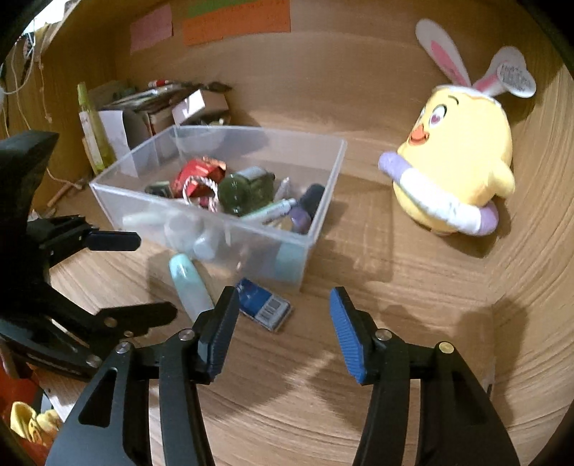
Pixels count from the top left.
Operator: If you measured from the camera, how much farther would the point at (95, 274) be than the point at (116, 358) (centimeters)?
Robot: approximately 13.3cm
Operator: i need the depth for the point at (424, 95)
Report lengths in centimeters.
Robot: approximately 21.9cm
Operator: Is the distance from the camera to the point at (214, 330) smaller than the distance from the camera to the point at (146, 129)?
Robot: yes
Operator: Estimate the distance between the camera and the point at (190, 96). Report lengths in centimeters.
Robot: approximately 28.2cm
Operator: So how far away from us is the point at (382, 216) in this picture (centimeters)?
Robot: approximately 24.8cm
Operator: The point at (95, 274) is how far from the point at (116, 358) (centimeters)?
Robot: approximately 20.7cm
